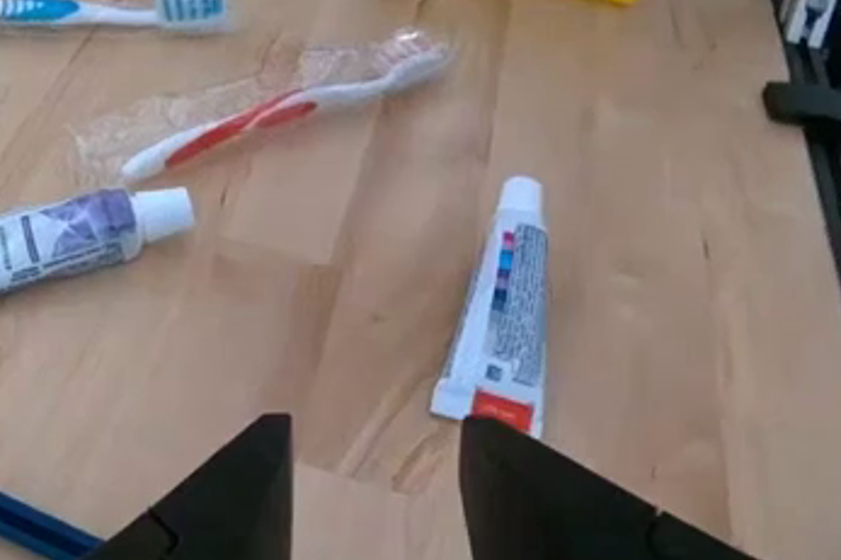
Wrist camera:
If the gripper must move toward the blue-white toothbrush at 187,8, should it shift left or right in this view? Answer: Left.
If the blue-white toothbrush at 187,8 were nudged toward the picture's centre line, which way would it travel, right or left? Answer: Right.
